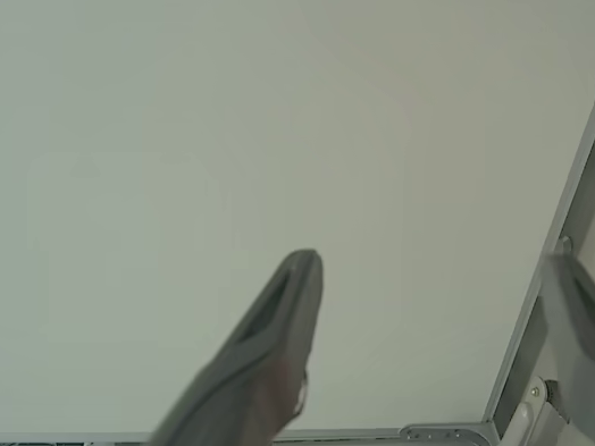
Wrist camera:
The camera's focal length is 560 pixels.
### Give me the range from the camera to pixel 522,278.
833 millimeters

### How far does pixel 9,82 lie from the point of view of this shot?
687 millimeters

### Which is nearer to us in this shot, pixel 139,337 or pixel 235,445?
Pixel 235,445

### What's the distance to pixel 140,227 from the camera position?
782 millimeters

### Can you tell how far pixel 283,150 is from the camera?
730 millimeters

### distance from pixel 9,82 to pixel 235,445?
709 millimeters

### How much distance separates the camera from pixel 361,411?
980 millimeters

### Quick check: how far is pixel 140,227 from pixel 361,411?
494 millimeters

